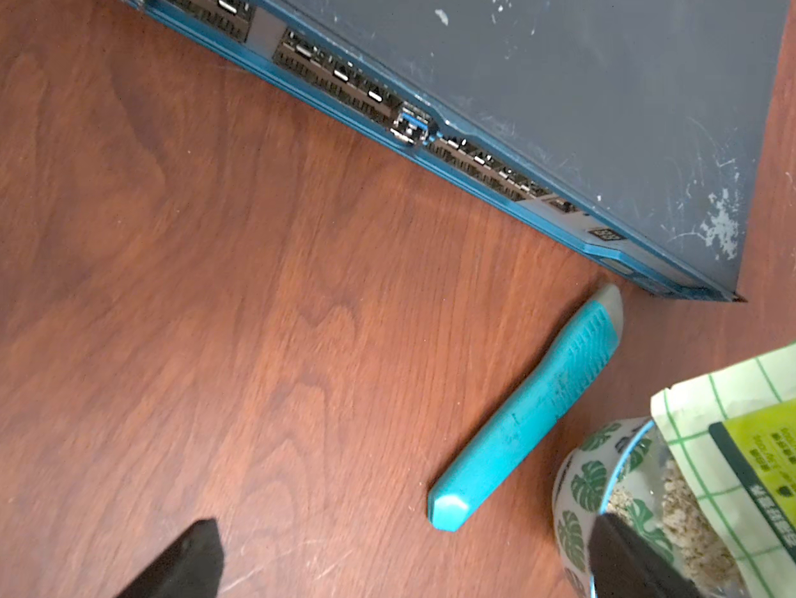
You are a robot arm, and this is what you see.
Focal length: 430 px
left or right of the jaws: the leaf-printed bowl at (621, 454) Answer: Looks like right.
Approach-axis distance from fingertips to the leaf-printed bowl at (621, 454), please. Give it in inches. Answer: 3.3 inches along the approach axis.
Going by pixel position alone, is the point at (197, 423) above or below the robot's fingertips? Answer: In the picture, the point at (197, 423) is above the robot's fingertips.
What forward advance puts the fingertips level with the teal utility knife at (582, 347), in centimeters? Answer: The teal utility knife at (582, 347) is 13.2 centimeters ahead.
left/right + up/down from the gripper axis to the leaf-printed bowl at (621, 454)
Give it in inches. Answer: To center the leaf-printed bowl at (621, 454) on the tool axis, the gripper moves 3.9 inches to the right and 2.6 inches down.
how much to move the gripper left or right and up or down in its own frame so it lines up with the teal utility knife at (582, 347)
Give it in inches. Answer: The sideways and vertical offset from the gripper's axis to the teal utility knife at (582, 347) is 3.7 inches to the right and 1.8 inches down.
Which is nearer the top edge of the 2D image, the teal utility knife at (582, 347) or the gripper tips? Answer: The teal utility knife at (582, 347) is nearer the top of the 2D image than the gripper tips.
